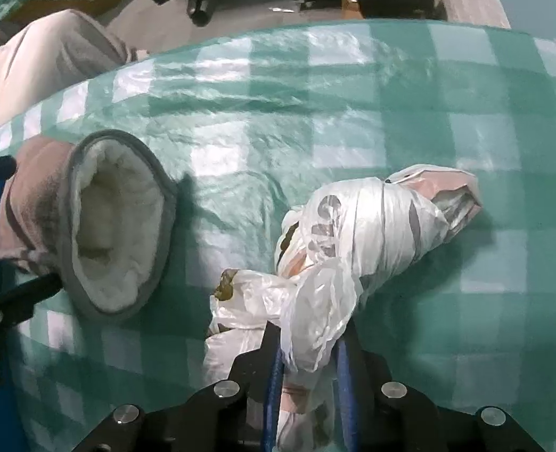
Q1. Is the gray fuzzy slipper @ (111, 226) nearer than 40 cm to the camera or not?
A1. Yes.

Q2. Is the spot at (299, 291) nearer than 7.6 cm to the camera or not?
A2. No.

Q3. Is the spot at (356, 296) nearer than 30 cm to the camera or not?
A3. Yes.

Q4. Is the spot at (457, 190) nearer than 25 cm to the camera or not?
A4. Yes.

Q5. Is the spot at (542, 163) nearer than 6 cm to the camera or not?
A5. No.

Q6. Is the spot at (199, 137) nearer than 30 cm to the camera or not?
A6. Yes.

